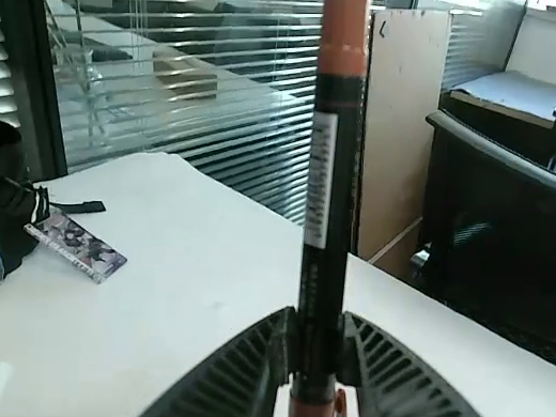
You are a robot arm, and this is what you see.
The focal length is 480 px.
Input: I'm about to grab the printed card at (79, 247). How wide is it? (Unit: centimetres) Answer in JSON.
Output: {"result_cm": 4}
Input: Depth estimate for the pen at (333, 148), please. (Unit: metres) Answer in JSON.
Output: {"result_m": 0.12}
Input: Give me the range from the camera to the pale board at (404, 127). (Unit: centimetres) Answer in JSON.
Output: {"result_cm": 135}
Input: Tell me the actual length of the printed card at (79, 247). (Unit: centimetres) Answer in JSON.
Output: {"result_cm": 10}
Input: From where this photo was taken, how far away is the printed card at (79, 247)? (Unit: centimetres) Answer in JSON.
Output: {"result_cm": 55}
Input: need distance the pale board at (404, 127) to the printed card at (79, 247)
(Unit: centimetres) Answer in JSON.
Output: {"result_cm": 98}
